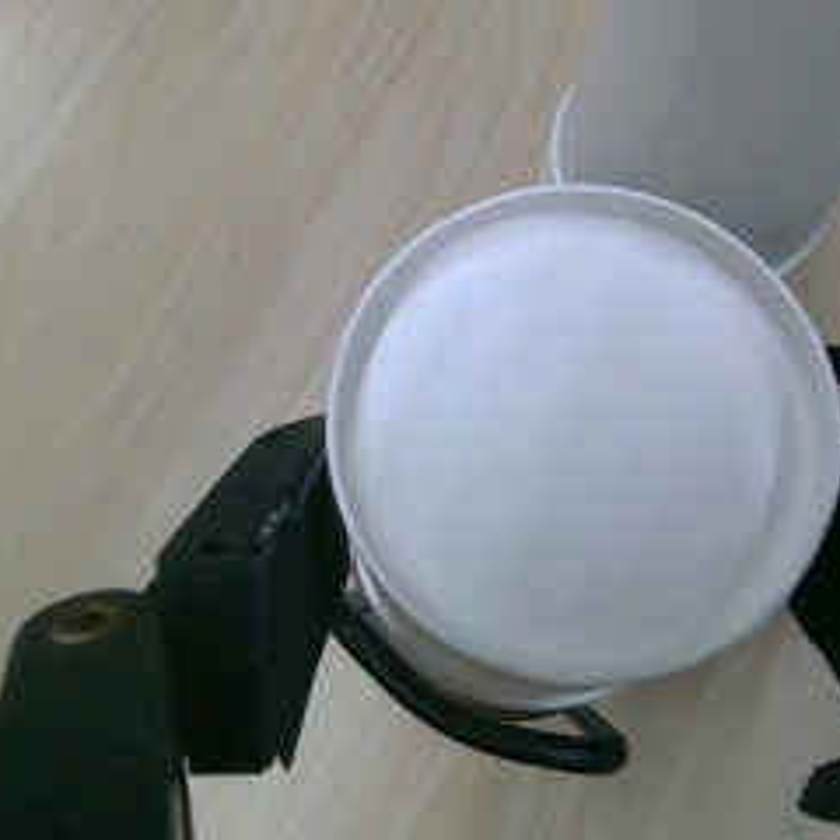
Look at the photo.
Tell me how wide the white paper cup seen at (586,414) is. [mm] 54
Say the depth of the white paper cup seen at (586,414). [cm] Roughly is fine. 8
